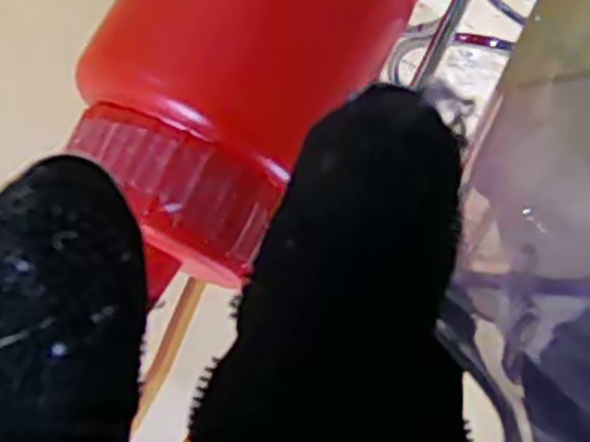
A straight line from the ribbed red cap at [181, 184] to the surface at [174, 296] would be 27.2 cm long.
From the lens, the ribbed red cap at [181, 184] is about 12.3 cm away.
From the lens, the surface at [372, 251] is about 8.3 cm away.
